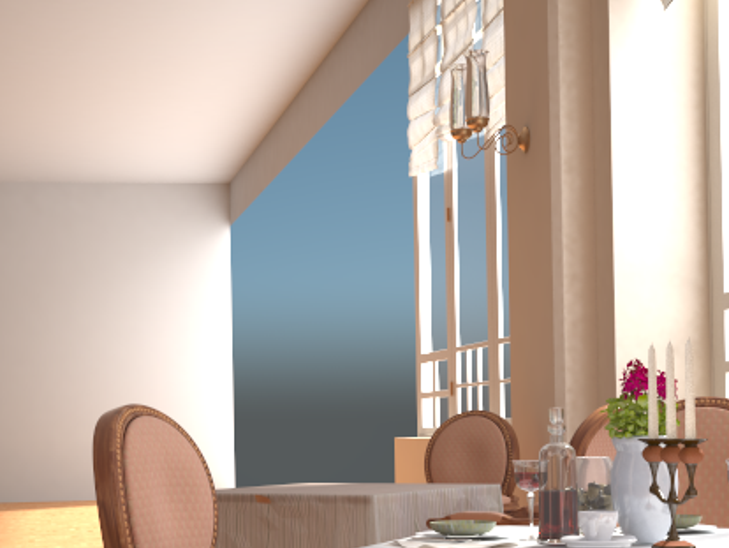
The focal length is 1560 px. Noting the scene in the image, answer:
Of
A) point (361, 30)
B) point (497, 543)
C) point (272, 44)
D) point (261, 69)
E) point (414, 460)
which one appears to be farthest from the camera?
point (261, 69)

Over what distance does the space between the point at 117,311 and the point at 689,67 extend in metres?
14.6

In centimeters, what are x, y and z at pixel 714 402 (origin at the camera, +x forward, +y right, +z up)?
(348, 77, -29)

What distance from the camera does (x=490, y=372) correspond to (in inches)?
324

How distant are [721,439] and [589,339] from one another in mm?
2262

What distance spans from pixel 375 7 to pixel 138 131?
557cm

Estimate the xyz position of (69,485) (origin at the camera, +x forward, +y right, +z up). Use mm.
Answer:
(19284, -3698, -2642)

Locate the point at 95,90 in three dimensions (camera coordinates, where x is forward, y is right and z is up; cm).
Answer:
(1448, -247, 167)

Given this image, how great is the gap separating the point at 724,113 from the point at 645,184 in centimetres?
35

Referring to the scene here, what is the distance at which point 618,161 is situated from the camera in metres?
5.57

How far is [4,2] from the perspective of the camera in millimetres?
11480

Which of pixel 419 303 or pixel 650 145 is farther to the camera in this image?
pixel 419 303

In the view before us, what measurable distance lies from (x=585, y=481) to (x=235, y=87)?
478 inches

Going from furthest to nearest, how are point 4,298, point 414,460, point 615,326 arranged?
point 4,298, point 414,460, point 615,326

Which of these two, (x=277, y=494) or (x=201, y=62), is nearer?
(x=277, y=494)

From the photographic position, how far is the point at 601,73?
224 inches

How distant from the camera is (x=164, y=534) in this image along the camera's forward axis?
113 inches

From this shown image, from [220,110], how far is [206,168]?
3435 millimetres

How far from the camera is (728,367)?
543 cm

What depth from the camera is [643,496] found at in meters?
2.52

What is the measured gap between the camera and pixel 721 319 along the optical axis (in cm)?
549

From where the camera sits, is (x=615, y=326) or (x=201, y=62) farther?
(x=201, y=62)

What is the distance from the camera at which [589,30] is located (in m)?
5.79
